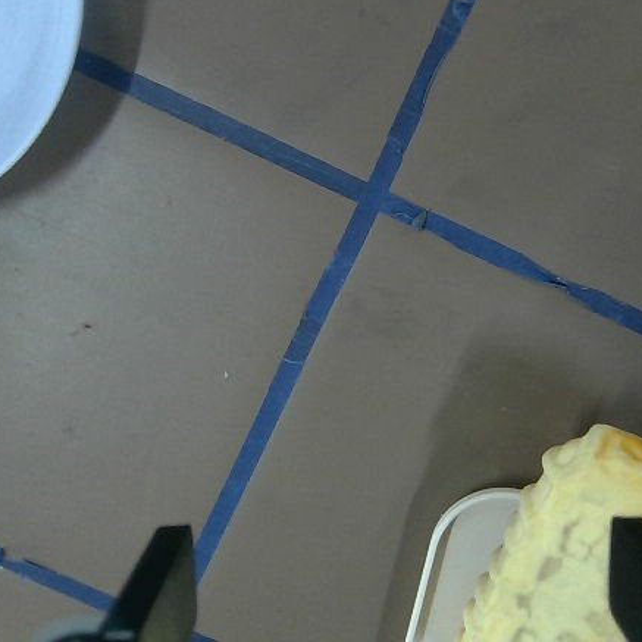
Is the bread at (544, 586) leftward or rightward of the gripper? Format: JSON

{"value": "right"}

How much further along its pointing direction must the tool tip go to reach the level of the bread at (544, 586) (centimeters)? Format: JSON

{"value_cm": 11.0}

